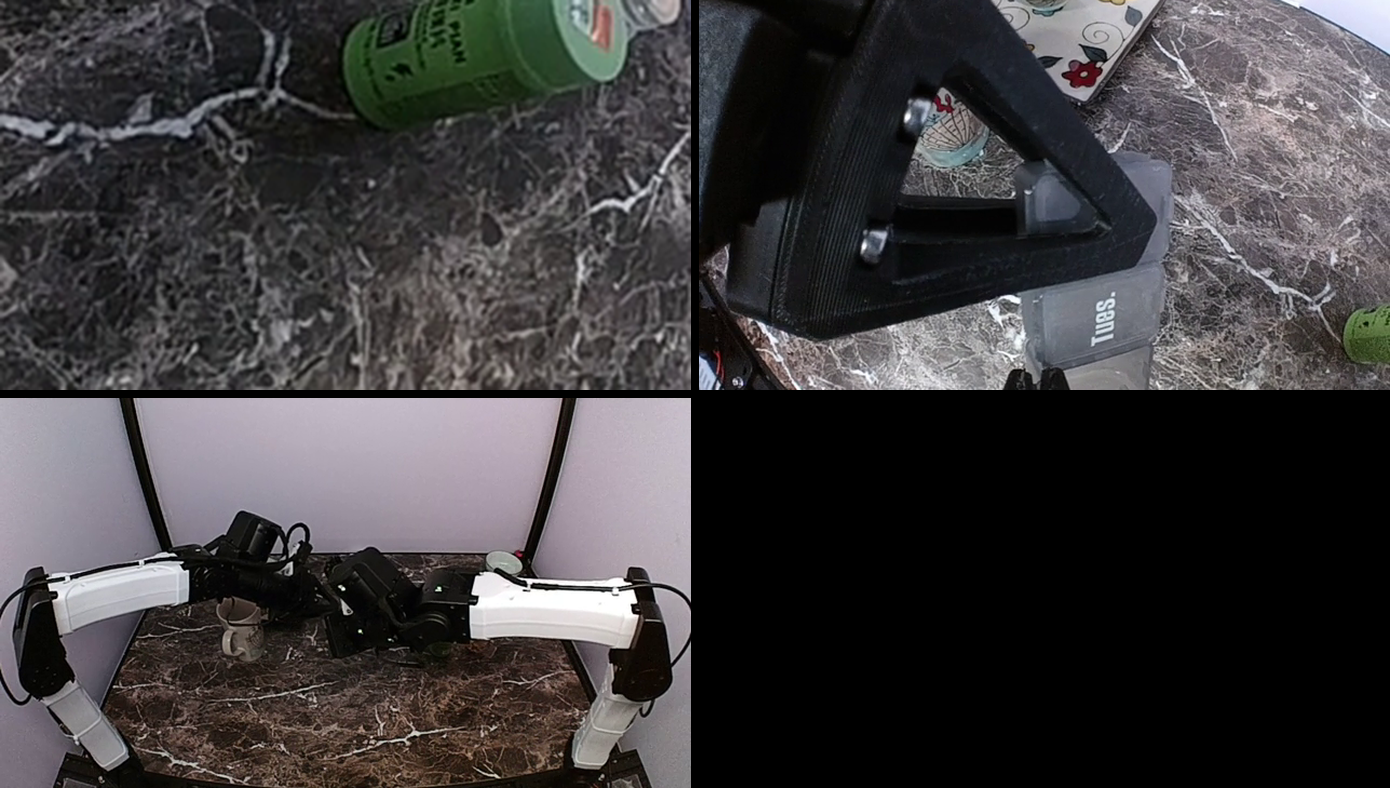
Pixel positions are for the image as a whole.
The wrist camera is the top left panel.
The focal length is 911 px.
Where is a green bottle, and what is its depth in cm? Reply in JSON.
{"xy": [483, 48], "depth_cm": 31.9}
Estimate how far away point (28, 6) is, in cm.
27.5
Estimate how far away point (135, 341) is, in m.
0.292
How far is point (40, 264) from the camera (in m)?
0.271
